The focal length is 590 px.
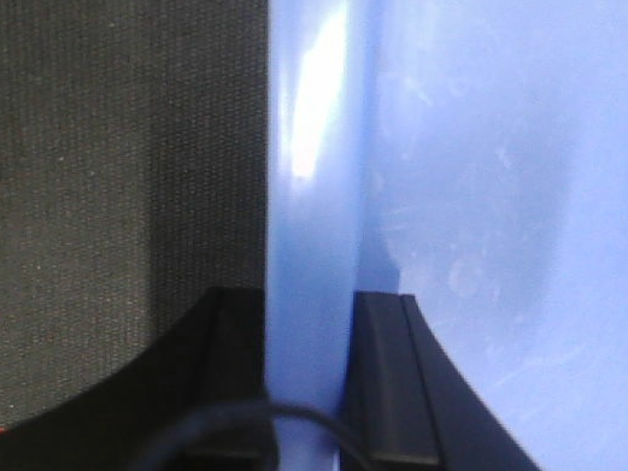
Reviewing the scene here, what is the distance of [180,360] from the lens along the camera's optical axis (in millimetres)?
83

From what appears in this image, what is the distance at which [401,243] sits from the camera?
0.141 m

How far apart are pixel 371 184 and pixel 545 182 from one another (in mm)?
42

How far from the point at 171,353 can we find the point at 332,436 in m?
0.027

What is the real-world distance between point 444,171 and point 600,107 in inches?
1.49

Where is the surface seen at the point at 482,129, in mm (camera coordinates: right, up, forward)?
(38, 24, 136)

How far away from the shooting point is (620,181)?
0.143 metres

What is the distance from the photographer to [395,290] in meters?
0.142

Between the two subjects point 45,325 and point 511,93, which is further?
point 45,325

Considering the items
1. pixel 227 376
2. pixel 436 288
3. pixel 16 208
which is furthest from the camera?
pixel 16 208

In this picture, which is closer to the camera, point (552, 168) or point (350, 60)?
point (350, 60)

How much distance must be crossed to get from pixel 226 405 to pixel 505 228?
9.1 cm

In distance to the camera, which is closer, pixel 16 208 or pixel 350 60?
pixel 350 60

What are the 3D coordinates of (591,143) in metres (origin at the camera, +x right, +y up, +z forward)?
(0.064, 0.021, 0.139)

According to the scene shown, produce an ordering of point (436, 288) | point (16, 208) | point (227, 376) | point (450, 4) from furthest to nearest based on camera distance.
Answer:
point (16, 208)
point (436, 288)
point (450, 4)
point (227, 376)

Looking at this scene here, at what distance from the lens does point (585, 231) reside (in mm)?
146

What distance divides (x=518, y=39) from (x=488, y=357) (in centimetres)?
7.7

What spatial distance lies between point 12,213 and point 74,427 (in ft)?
0.460

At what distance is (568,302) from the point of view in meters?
0.151

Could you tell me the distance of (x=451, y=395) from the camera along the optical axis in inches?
3.24

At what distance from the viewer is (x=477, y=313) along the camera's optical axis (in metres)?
0.149

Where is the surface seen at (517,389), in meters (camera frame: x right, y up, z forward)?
(0.052, -0.039, 0.157)

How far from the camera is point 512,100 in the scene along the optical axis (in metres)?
0.135
